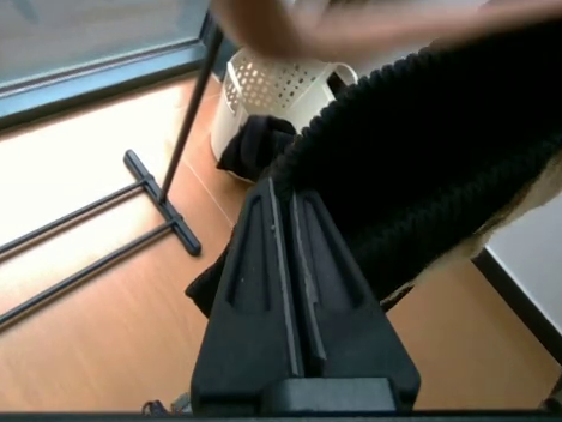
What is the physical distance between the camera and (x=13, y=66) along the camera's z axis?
1057mm

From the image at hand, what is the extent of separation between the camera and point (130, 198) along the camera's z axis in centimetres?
115.8

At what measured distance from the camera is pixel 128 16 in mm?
1207

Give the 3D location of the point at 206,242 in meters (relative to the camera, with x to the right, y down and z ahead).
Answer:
(-0.232, 0.100, 1.212)

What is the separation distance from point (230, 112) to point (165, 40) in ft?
1.481

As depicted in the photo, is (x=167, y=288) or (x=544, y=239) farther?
(x=544, y=239)

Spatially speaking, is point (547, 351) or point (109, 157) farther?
point (547, 351)

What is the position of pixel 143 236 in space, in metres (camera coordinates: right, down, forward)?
(-0.401, 0.076, 1.114)

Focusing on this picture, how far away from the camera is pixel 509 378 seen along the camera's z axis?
152.4cm

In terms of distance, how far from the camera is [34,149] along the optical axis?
1093 millimetres

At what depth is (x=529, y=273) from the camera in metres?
1.679

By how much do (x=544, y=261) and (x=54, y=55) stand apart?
192.3cm

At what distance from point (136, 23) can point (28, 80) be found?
38.7 cm

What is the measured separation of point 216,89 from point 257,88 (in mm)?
203

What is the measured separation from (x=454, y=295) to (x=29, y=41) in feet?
5.573

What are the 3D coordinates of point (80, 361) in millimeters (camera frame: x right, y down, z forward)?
(-488, 369, 916)

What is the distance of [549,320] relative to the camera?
5.449 feet

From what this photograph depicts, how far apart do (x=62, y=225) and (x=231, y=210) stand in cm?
51.5

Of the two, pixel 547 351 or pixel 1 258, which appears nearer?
pixel 1 258

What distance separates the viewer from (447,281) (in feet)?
5.296

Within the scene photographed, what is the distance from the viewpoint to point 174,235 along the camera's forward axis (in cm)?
117.5
